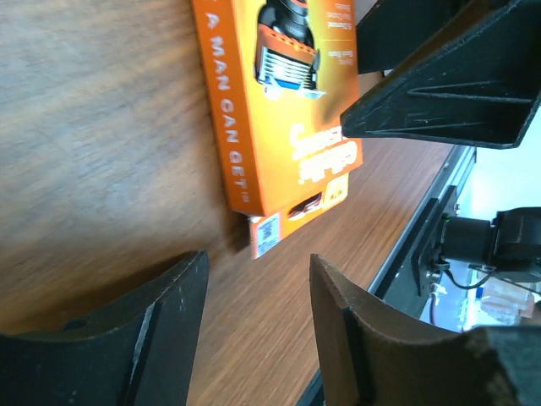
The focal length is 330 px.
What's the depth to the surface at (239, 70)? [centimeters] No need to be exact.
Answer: 13 centimeters.
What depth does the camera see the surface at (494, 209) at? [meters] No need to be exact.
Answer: 0.71 meters.
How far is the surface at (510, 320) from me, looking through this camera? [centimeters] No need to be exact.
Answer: 85 centimeters.
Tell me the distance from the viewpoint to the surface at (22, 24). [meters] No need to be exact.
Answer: 0.09 meters.
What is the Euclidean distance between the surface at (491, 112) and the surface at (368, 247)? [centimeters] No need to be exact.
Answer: 18 centimeters.
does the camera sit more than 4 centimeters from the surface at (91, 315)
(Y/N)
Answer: Y.
